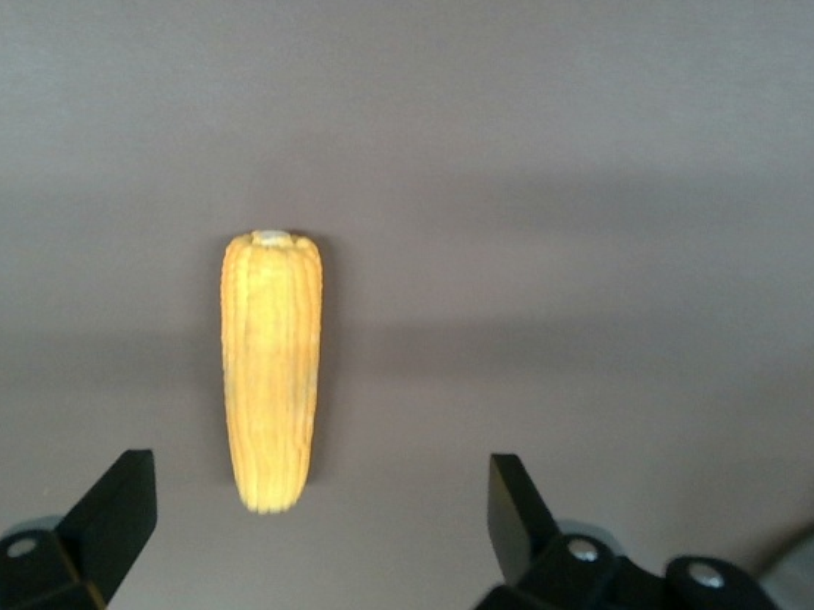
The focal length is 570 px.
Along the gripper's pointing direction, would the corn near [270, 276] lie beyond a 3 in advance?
Yes.
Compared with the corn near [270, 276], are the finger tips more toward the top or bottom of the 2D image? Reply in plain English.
The finger tips are nearer the bottom of the 2D image than the corn near [270, 276].
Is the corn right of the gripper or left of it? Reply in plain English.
Left for the corn.
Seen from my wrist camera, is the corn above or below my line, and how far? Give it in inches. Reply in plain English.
It's 1.5 in up.
